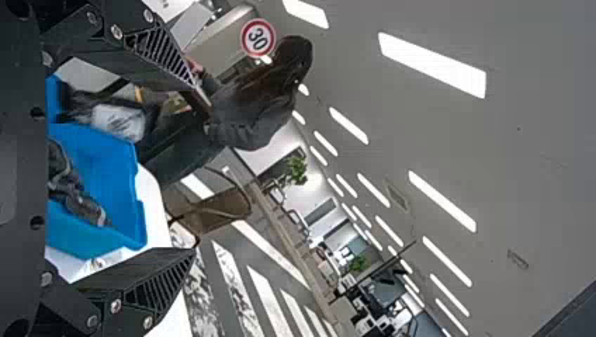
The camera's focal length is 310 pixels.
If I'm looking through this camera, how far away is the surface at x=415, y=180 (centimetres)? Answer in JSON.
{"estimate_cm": 482}

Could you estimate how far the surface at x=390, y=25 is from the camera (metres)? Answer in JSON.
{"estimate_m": 2.93}

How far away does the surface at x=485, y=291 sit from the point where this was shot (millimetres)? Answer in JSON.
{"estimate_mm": 5429}

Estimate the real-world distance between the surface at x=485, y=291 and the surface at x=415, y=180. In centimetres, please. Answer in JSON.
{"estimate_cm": 259}

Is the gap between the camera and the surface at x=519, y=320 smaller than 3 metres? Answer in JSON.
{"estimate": false}

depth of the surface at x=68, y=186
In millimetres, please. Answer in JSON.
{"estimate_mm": 420}

